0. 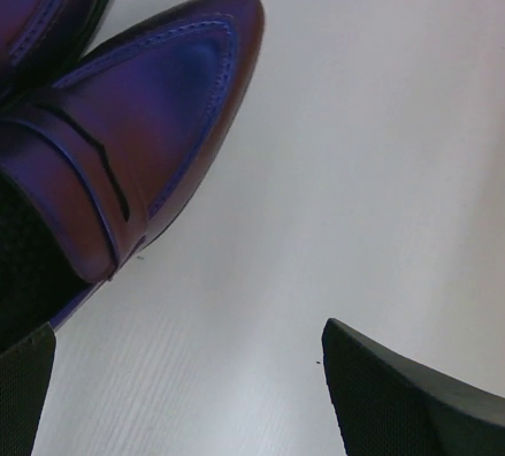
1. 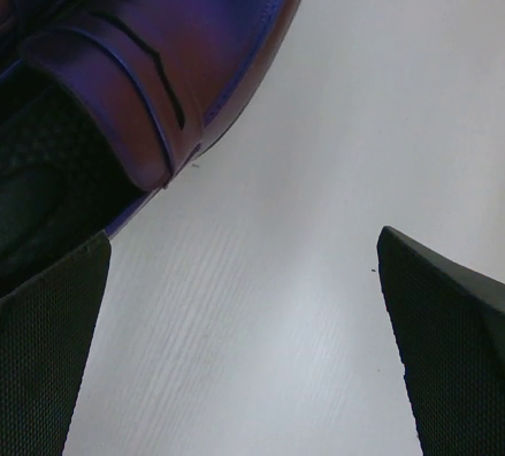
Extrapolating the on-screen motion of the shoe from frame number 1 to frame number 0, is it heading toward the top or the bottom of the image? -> the bottom
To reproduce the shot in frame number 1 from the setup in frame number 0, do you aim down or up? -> down
